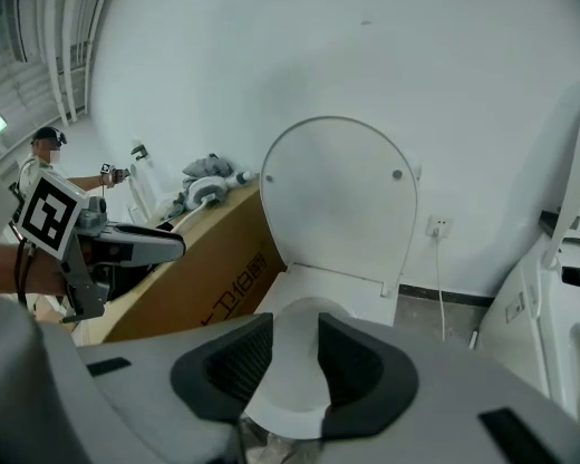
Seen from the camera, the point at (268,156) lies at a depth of 36.3 cm.
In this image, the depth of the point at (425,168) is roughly 38.2 cm.
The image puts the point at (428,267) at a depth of 56.3 cm.
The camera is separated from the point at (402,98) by 30.5 cm.
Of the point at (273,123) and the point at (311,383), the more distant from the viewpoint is the point at (273,123).
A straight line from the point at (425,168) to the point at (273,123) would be 50.4 cm long.
